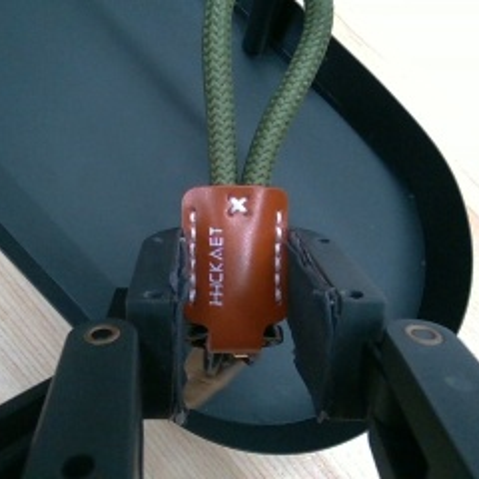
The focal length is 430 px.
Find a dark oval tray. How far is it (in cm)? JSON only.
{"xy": [36, 94], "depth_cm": 19.8}
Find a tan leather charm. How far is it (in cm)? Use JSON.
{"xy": [232, 214], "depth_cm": 8.5}
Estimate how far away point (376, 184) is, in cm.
19.9
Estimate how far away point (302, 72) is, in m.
0.091
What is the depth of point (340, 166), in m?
0.199
